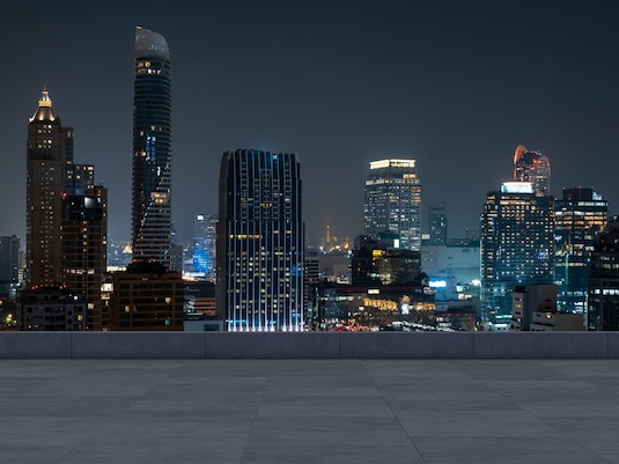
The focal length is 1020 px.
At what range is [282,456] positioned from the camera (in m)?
12.1

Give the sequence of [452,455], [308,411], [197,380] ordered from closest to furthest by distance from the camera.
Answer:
[452,455], [308,411], [197,380]

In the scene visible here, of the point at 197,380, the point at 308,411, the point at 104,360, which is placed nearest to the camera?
the point at 308,411

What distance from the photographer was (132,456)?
12.0m

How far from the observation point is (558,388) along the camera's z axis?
62.4ft

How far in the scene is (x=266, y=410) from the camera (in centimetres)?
1598

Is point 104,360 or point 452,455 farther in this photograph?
point 104,360

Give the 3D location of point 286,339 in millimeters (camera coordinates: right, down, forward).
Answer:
(-562, 2613, 24684)

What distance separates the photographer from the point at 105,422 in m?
14.6

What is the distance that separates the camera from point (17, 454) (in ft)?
40.1

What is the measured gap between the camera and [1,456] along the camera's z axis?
1206 cm

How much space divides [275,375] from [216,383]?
73.2 inches

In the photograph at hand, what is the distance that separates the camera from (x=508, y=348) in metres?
24.9

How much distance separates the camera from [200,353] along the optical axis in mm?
24781

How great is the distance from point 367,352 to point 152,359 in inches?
206

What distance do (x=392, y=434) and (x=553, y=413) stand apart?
3.33 metres

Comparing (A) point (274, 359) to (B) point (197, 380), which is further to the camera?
(A) point (274, 359)

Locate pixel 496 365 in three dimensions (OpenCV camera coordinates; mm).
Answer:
(4330, 3075, 23527)

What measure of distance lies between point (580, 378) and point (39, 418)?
11.0 m

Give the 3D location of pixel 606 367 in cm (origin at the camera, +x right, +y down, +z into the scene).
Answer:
(673, 306, 2306)

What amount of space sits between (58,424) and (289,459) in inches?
172

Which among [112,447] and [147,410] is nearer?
[112,447]

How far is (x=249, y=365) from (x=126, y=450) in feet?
35.9
